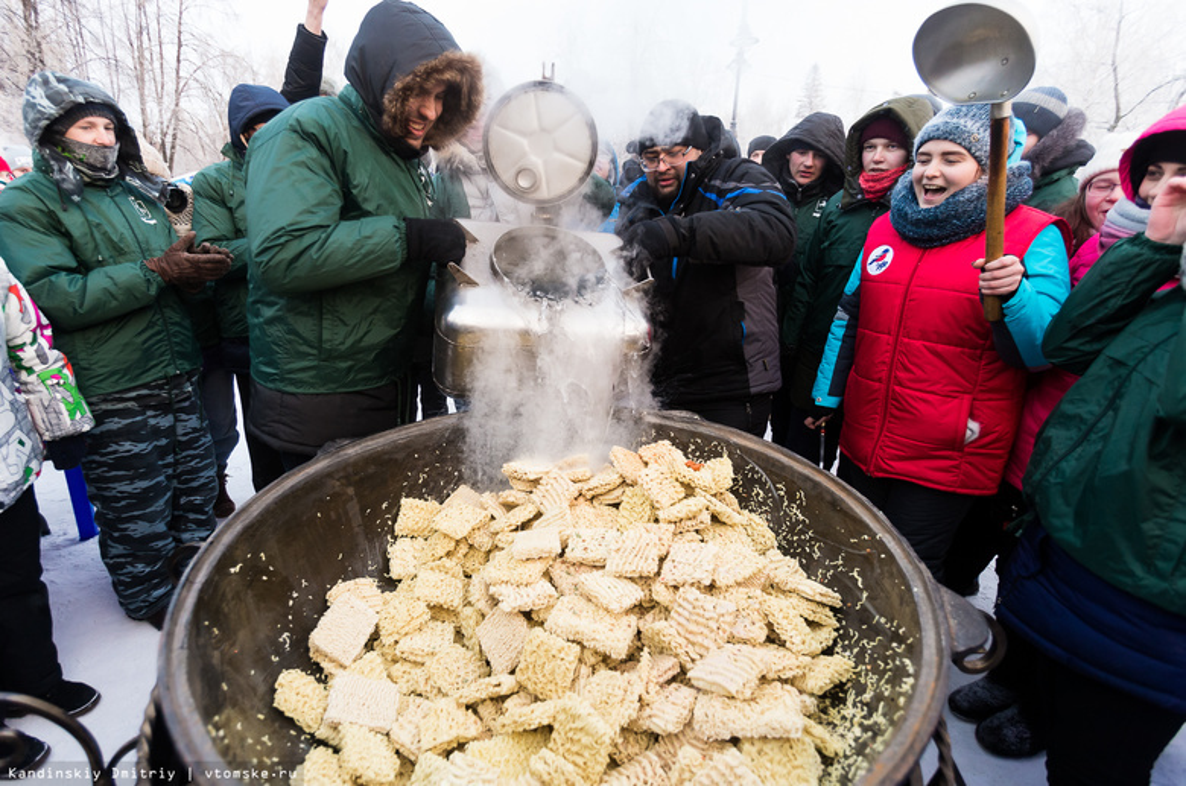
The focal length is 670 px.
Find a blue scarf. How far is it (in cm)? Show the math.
Position in the image: (952, 209)
Endpoints: (893, 224), (1033, 187)
Apparent size = sqrt((1033 - 893)**2 + (224 - 187)**2) = 145 px
Actual size ~ 32.2 cm
Distance = focal length * actual size / apparent size = 670 * 32.2 / 145 = 148.8 cm
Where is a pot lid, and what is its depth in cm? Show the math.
Position in the image: (540, 143)
Endpoints: (529, 82), (549, 204)
Apparent size = sqrt((549 - 529)**2 + (204 - 82)**2) = 124 px
Actual size ~ 27.9 cm
Distance = focal length * actual size / apparent size = 670 * 27.9 / 124 = 150.8 cm
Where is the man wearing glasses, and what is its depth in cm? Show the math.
Position in the image: (707, 268)
Endpoints: (680, 101), (732, 426)
Apparent size = sqrt((732 - 680)**2 + (426 - 101)**2) = 329 px
Actual size ~ 90.3 cm
Distance = focal length * actual size / apparent size = 670 * 90.3 / 329 = 183.9 cm
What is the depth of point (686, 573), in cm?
126.7
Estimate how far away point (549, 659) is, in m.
1.154
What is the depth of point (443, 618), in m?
1.359
